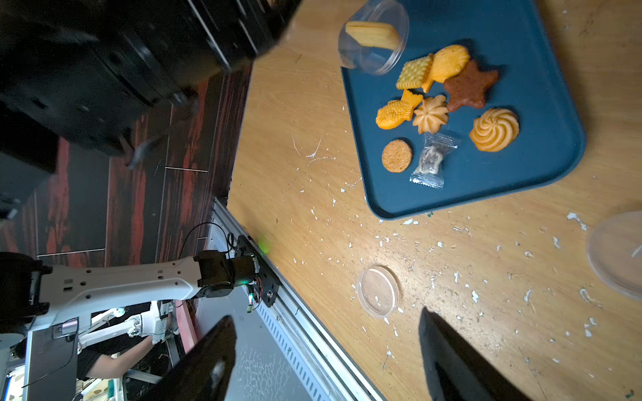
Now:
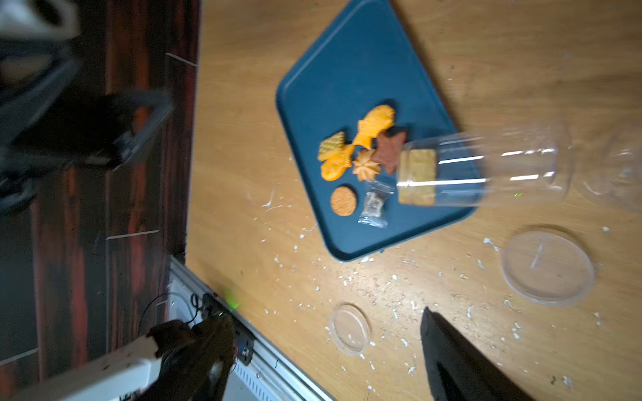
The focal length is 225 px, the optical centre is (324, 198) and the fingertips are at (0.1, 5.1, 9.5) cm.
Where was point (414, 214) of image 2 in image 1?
[479, 175]
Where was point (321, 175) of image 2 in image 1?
[376, 122]
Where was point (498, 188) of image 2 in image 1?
[604, 153]
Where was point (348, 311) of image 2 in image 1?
[379, 273]
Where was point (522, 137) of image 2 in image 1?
out of view
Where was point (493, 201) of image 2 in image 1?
[592, 168]
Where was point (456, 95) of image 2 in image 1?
[570, 33]
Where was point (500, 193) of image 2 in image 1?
[605, 160]
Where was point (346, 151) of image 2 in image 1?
[409, 99]
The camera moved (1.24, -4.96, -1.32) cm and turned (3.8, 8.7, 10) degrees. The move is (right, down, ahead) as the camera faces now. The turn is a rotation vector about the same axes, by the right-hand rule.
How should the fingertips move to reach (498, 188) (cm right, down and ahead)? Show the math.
In image 1: (604, 153)
Lens distortion: small
With the camera's turn undone = (604, 153) rotated by (-3.8, -8.7, -10) degrees = (519, 136)
Disparity in y = 136 − 188 = -52 px
Pixels from centre = 136 − 198 = -62 px
Depth = (focal length × move down − pixels from centre × move ahead) ÷ disparity = (225 × (-4.96) − (-62) × (-1.32)) ÷ (-52) = (-1116 − 81.84) ÷ (-52) = -1197.84 ÷ (-52) = 23.0 cm
Right of the camera = (x − centre x) × depth ÷ focal length = (498 − 324) × 23.0 ÷ 225 = 17.8 cm
Down from the camera = (y − centre y) × depth ÷ focal length = (188 − 198) × 23.0 ÷ 225 = -1.0 cm
From the fingertips = (right, down, depth) − fingertips = (17.8, -1.0, 23.0) − (0.1, 5.1, 9.5) = (17.7, -6.1, 13.5) cm
Between the fingers? no
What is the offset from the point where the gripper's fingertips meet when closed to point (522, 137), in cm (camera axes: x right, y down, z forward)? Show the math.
In image 1: out of view, so can't triangulate
Depth ≈ 22.2 cm
Right of the camera ≈ 19.6 cm
Down from the camera ≈ -5.6 cm
From the fingertips = (right, down, depth) − fingertips = (19.6, -5.6, 22.2) − (0.1, 5.1, 9.5) = (19.5, -10.7, 12.7) cm
Between the fingers? no
